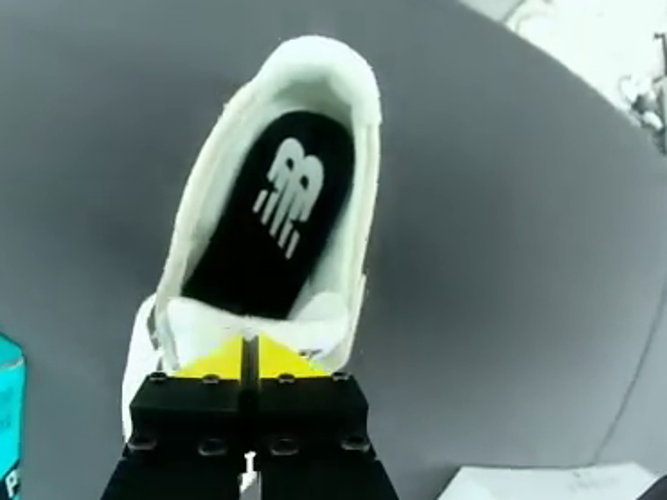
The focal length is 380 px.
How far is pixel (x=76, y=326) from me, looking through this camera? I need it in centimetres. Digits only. 22.2
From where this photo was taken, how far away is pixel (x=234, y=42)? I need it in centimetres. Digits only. 22.4
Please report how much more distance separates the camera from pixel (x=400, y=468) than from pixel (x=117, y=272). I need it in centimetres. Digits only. 5.1
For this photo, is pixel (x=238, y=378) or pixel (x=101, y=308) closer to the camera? pixel (x=238, y=378)
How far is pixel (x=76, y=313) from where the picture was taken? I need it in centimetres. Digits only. 22.2
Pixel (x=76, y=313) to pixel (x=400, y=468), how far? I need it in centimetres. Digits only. 27.7
